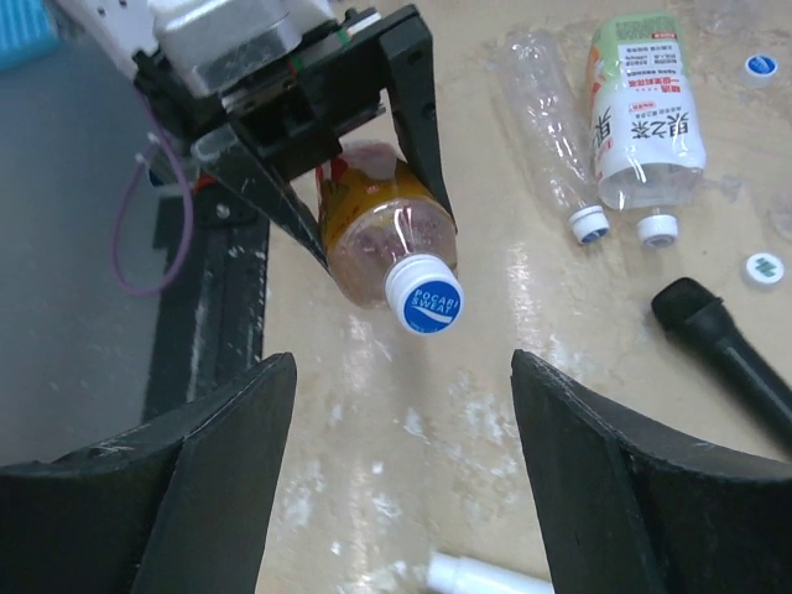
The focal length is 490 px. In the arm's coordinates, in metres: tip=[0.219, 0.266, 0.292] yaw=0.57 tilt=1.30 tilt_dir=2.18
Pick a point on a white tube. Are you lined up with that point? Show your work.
White tube: pixel (452, 574)
Where the gripper would land if it went straight down: (457, 461)
Offset right in the picture ≈ -0.005 m
Offset up in the picture ≈ -0.081 m
Picture right, in the arm's axes = (cos(yaw), sin(yaw)) = (cos(0.57), sin(0.57)) = (0.842, 0.540)
Picture up, in the arm's axes = (-sin(yaw), cos(yaw)) = (-0.540, 0.842)
Move = offset right * picture right + offset up * picture up = -0.005 * (0.842, 0.540) + (-0.081) * (-0.540, 0.842) = (0.040, -0.071) m
New position = tip + move = (0.219, 0.266) + (0.040, -0.071) = (0.259, 0.195) m
Distance to move = sqrt(0.040^2 + (-0.071)^2) = 0.081 m
Lined up (within 0.02 m)? 0.081 >= 0.02, so no
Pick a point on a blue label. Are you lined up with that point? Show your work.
Blue label: pixel (433, 306)
Where the gripper would land if it went straight down: (457, 461)
Offset right in the picture ≈ 0.007 m (measured in the arm's xy plane; from this camera angle, the point appears left of the landing spot)
Offset up in the picture ≈ 0.036 m
Picture right, in the arm's axes = (cos(yaw), sin(yaw)) = (cos(0.57), sin(0.57)) = (0.842, 0.540)
Picture up, in the arm's axes = (-sin(yaw), cos(yaw)) = (-0.540, 0.842)
Move = offset right * picture right + offset up * picture up = 0.007 * (0.842, 0.540) + 0.036 * (-0.540, 0.842) = (-0.014, 0.034) m
New position = tip + move = (0.219, 0.266) + (-0.014, 0.034) = (0.205, 0.300) m
Distance to move = sqrt((-0.014)^2 + 0.034^2) = 0.037 m
Lined up (within 0.02 m)? 0.037 >= 0.02, so no
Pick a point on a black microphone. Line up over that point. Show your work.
Black microphone: pixel (688, 312)
Where the gripper would land if it went straight down: (457, 461)
Offset right in the picture ≈ 0.186 m
Offset up in the picture ≈ 0.101 m
Picture right, in the arm's axes = (cos(yaw), sin(yaw)) = (cos(0.57), sin(0.57)) = (0.842, 0.540)
Picture up, in the arm's axes = (-sin(yaw), cos(yaw)) = (-0.540, 0.842)
Move = offset right * picture right + offset up * picture up = 0.186 * (0.842, 0.540) + 0.101 * (-0.540, 0.842) = (0.102, 0.185) m
New position = tip + move = (0.219, 0.266) + (0.102, 0.185) = (0.321, 0.451) m
Distance to move = sqrt(0.102^2 + 0.185^2) = 0.211 m
Lined up already (within 0.02 m)? 0.211 >= 0.02, so no
